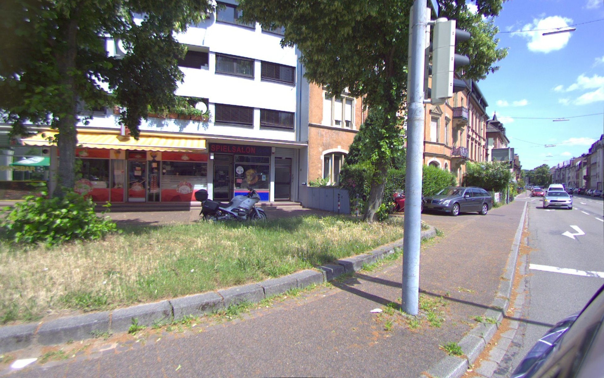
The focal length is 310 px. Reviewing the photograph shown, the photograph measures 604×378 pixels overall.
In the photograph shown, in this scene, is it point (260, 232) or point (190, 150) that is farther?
point (190, 150)

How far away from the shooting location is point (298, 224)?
8.35m

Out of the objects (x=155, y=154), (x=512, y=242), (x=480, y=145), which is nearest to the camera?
(x=512, y=242)

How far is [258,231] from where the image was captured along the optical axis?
281 inches

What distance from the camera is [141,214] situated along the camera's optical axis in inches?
533

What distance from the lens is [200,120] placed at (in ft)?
54.0

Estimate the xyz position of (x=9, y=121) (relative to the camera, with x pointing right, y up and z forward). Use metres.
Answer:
(-6.62, 1.41, 7.16)

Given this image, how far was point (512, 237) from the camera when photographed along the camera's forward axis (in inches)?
364

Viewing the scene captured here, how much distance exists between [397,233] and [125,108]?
7.67 metres

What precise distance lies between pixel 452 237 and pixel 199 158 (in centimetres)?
1271

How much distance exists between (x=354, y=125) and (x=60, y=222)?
54.9ft

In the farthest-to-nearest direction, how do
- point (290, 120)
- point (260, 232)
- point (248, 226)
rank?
point (290, 120) > point (248, 226) > point (260, 232)

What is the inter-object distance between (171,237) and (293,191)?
12.6 m

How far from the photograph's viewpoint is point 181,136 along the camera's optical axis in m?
15.5

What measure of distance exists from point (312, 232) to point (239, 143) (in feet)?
35.8

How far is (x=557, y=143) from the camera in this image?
4587 cm

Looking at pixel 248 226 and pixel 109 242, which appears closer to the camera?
pixel 109 242

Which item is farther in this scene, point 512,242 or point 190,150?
point 190,150

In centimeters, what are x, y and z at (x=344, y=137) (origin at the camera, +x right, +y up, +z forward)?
(289, 285, 1927)

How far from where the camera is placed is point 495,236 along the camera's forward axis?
9.29 metres

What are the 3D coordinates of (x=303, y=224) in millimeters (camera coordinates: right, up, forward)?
(153, -991, 8261)

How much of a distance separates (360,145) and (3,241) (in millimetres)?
8309

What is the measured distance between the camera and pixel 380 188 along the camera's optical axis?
1510 cm
